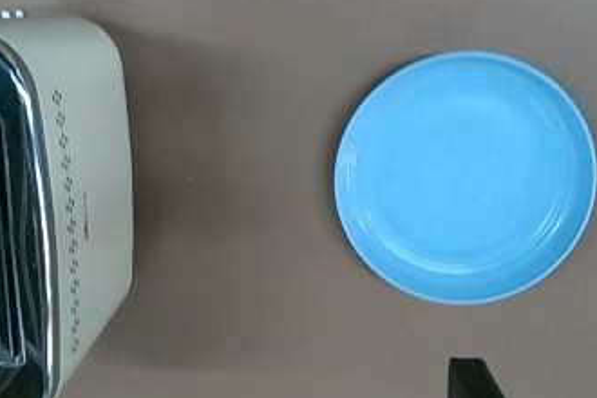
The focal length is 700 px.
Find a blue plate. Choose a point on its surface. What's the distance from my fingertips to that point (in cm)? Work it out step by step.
Where the fingertips would meet: pixel (246, 377), depth: about 16.4 cm
Blue plate: pixel (467, 160), depth: about 54.6 cm
Forward = object depth - fingertip depth = 54.6 - 16.4 = 38.2 cm
Right of the fingertips: about 14.9 cm
Down from the fingertips: about -2.5 cm
Distance = sqrt(forward^2 + right^2 + down^2) = sqrt(38.2^2 + 14.9^2 + (-2.5)^2) = 41.1 cm
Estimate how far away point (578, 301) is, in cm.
56.7
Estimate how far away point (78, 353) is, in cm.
45.4
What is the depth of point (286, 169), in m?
0.561
